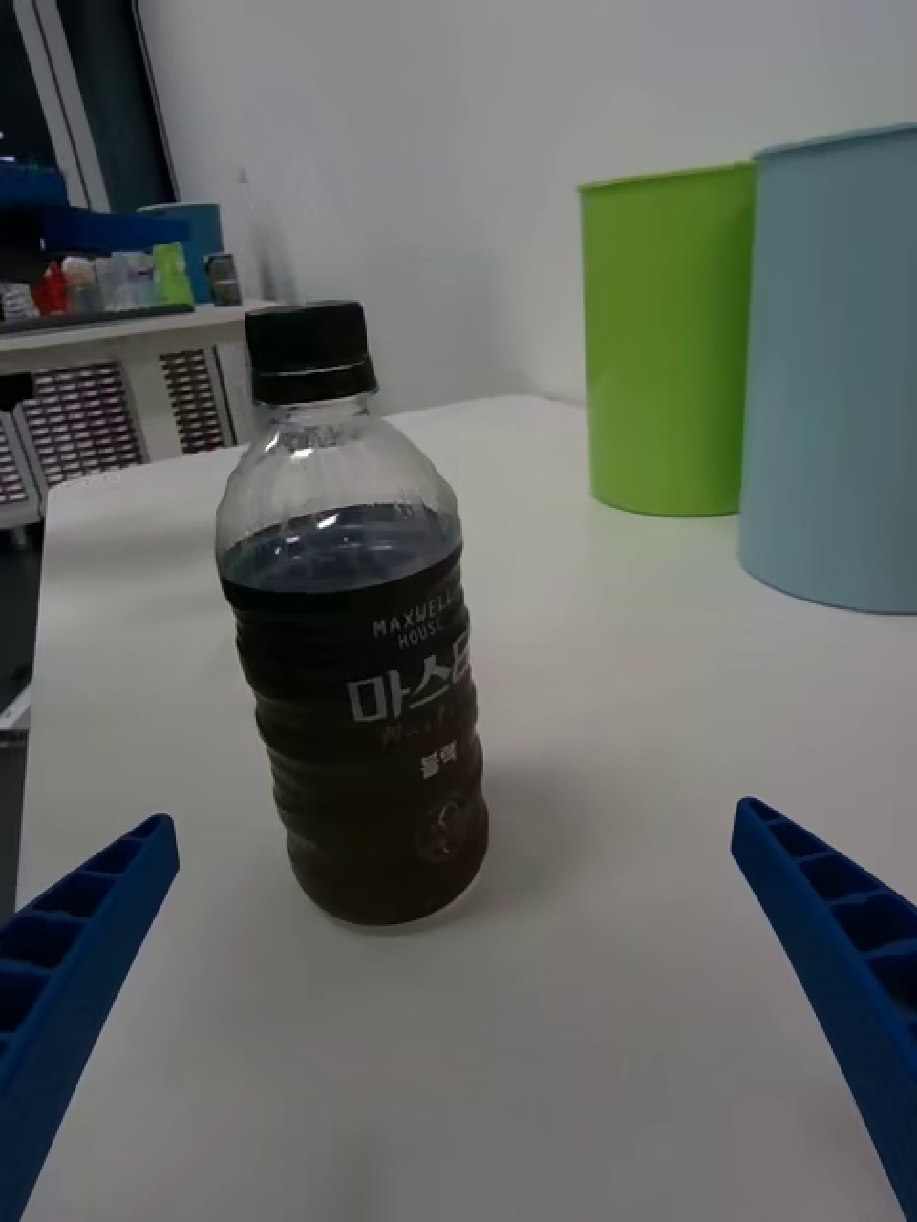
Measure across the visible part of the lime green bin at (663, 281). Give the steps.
Actual size ≈ 21.7 cm
Edges: (667, 174), (667, 514)
Size in the image = 514 − 174 = 340 px
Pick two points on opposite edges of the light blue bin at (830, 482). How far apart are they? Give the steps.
Actual size ≈ 21.6 cm
Edges: (828, 140), (828, 602)
Size in the image = 602 − 140 = 462 px
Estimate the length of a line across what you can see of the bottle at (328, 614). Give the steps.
Actual size ≈ 6.0 cm
Edges: (238, 623), (462, 603)
Size in the image = √((462 − 238)² + (623 − 603)²) = 225 px
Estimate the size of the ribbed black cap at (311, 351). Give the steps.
Actual size ≈ 2.9 cm
Edges: (250, 359), (368, 344)
Size in the image = √((368 − 250)² + (359 − 344)²) = 119 px
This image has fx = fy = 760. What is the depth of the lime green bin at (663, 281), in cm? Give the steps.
Depth = focal length × actual size ÷ size in the image = 760 × 21.7 ÷ 340 = 48.5 cm
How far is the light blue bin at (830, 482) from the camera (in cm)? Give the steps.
Depth = focal length × actual size ÷ size in the image = 760 × 21.6 ÷ 462 = 35.5 cm
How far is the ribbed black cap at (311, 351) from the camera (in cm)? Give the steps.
Depth = focal length × actual size ÷ size in the image = 760 × 2.9 ÷ 119 = 18.5 cm
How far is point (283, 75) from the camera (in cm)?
154.8
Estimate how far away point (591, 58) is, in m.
0.739
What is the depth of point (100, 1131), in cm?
18.7
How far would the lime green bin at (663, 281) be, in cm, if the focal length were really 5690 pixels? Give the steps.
Depth = focal length × actual size ÷ size in the image = 5690 × 21.7 ÷ 340 = 363.2 cm
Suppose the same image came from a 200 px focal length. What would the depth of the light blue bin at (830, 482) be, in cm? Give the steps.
Depth = focal length × actual size ÷ size in the image = 200 × 21.6 ÷ 462 = 9.4 cm
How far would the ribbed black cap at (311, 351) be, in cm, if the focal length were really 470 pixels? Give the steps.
Depth = focal length × actual size ÷ size in the image = 470 × 2.9 ÷ 119 = 11.5 cm
